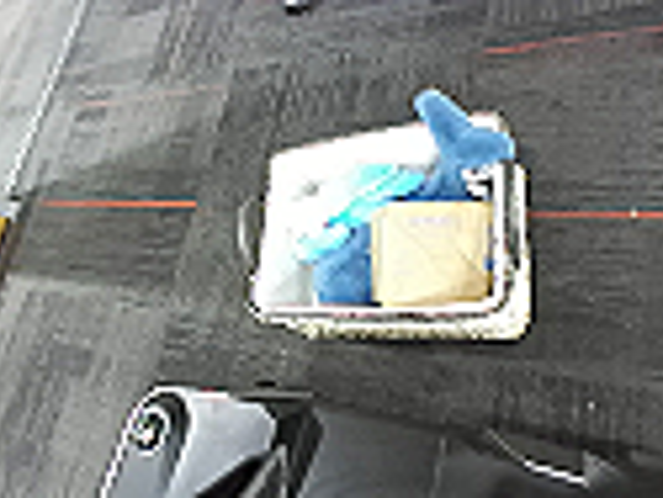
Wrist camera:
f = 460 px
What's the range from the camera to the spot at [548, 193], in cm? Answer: 72.9 cm.
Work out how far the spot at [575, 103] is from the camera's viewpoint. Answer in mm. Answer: 755 mm.
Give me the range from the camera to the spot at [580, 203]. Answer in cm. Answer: 70.1 cm.
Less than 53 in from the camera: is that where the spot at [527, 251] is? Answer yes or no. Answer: Yes.
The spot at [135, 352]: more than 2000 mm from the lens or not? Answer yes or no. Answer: No.
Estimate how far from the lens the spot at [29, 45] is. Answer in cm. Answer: 182.4 cm.
